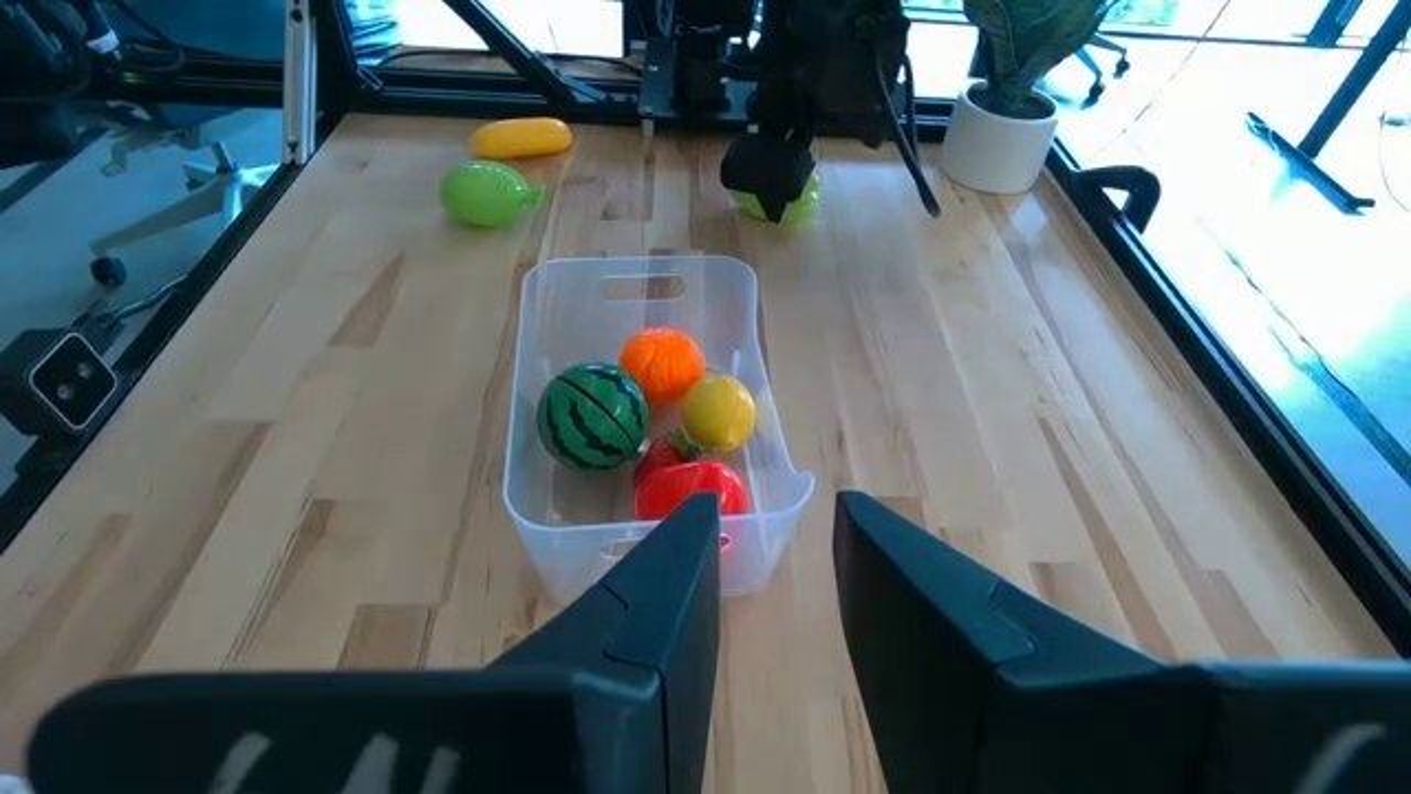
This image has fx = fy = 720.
What should the robot do to move the lemon seen at <719, 411> to where the striped watermelon seen at <591, 417> is? Give the distances along the camera's left/right, up/down and forward/back.
left: 2.7 inches; down: 0.1 inches; back: 0.7 inches
Would you say the lemon is wider than 1 inch?
yes
